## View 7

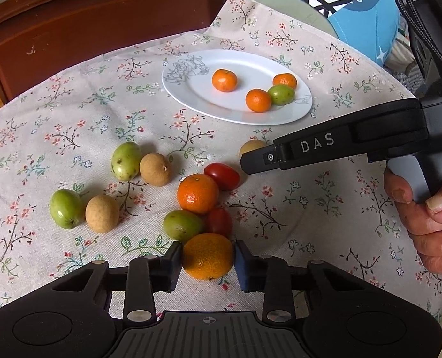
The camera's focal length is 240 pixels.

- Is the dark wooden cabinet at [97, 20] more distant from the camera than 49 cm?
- No.
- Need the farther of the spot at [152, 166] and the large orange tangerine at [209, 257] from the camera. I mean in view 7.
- The spot at [152, 166].
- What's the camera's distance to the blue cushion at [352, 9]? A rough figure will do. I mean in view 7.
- Approx. 25 cm.
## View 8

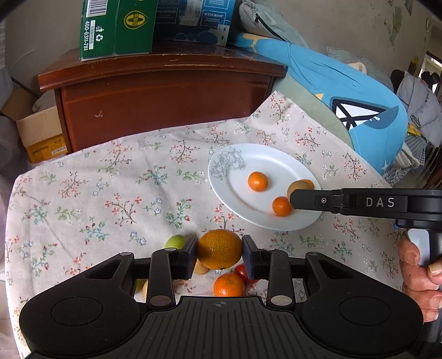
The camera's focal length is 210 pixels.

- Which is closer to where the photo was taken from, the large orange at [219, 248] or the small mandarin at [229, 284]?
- The large orange.
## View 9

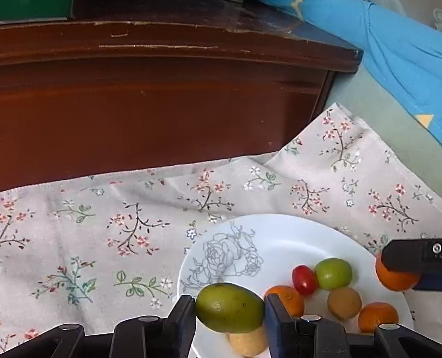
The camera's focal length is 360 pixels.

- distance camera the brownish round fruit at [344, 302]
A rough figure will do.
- Approx. 27 cm.
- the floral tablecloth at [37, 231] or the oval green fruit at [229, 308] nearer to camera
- The oval green fruit.
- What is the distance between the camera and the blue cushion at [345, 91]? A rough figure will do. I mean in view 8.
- Approx. 31 cm.
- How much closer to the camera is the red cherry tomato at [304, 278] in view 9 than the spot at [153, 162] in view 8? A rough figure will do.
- 5 cm.
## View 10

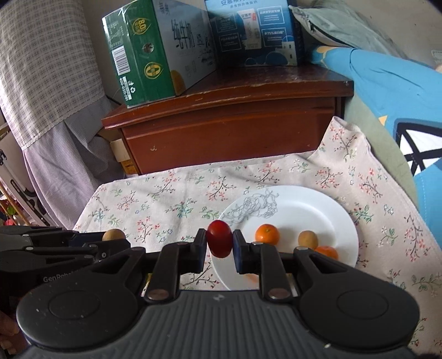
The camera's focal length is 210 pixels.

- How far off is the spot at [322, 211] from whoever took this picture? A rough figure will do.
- Approx. 28 cm.
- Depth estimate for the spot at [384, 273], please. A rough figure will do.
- Approx. 18 cm.
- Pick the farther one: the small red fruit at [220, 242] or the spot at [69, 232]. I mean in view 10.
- The spot at [69, 232].
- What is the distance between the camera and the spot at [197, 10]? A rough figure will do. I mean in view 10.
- Approx. 38 cm.
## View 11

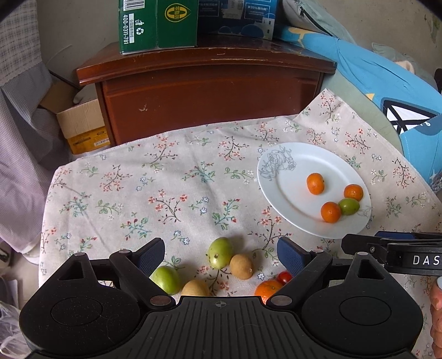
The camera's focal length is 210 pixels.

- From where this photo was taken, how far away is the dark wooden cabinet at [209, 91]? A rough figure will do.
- Approx. 33 cm.
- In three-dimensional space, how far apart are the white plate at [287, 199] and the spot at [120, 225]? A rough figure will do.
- Approx. 24 cm.
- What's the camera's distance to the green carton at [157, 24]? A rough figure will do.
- Approx. 21 cm.
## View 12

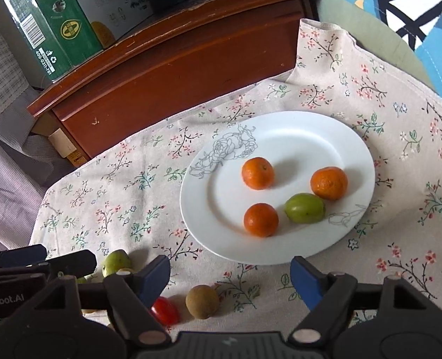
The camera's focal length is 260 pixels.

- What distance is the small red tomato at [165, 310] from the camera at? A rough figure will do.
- Approx. 20 cm.
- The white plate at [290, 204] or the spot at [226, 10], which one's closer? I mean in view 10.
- The white plate at [290, 204].
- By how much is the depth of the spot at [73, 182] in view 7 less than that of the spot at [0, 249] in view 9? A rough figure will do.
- 7 cm.
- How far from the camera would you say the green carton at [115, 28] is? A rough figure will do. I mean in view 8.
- Approx. 20 cm.
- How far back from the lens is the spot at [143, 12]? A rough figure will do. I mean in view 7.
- Approx. 32 cm.
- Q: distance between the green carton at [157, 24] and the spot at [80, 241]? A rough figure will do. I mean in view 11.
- Approx. 32 cm.
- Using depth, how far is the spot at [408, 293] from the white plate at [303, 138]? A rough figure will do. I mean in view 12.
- Approx. 25 cm.
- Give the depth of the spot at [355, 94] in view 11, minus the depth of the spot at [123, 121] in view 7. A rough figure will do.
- 8 cm.
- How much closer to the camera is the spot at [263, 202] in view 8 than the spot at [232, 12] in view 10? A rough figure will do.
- 9 cm.
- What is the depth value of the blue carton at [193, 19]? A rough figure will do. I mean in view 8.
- Approx. 41 cm.
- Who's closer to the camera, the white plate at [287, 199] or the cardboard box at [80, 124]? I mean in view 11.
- The white plate.
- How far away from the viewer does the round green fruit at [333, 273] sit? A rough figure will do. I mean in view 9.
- Approx. 28 cm.
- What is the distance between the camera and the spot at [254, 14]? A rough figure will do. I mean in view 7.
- Approx. 38 cm.
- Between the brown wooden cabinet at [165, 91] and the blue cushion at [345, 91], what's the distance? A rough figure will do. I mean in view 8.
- Approx. 34 cm.
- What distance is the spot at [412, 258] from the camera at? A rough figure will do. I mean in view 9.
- Approx. 17 cm.
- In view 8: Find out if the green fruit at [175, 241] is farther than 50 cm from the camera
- No.
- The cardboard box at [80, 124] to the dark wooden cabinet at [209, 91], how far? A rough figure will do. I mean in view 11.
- Approx. 31 cm.
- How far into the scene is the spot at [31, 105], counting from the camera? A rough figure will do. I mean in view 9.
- Approx. 27 cm.
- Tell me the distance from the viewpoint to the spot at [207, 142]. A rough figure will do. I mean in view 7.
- Approx. 24 cm.
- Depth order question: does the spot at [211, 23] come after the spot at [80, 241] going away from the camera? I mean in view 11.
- Yes.
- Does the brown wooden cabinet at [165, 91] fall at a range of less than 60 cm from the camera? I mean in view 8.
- Yes.
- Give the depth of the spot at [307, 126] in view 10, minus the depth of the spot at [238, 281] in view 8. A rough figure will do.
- 15 cm.
